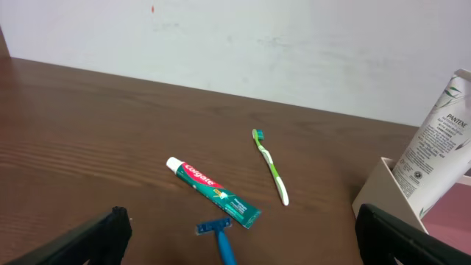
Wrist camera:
Operator question: how far should I jog the arm left/right and up/down to center on the blue razor near (216, 225) in centimeters?
=> 2.4 left / 14.9 down
how far from the toothpaste tube near (244, 213) are the gripper tips right now
I need it in centimeters. Leave out the unit.
=> 20.7
How far ahead along the tool axis is the green toothbrush near (257, 133) from the TCP in centimeters? Leave out the unit.
=> 33.6
